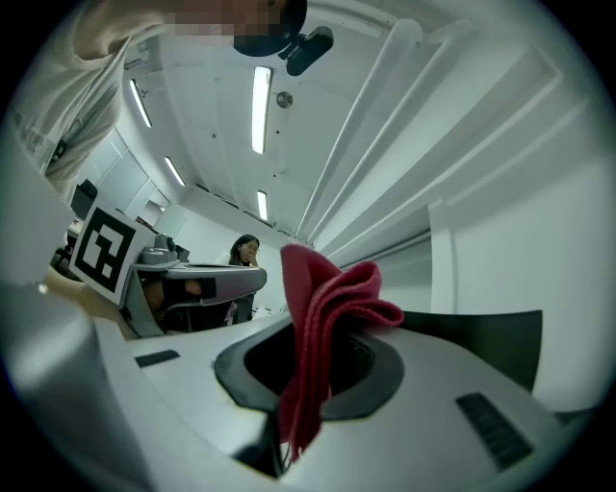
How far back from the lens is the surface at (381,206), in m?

I'd estimate 0.954 m.

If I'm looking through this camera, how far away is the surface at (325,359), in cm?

It's 7.9 cm away.

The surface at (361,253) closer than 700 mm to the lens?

no

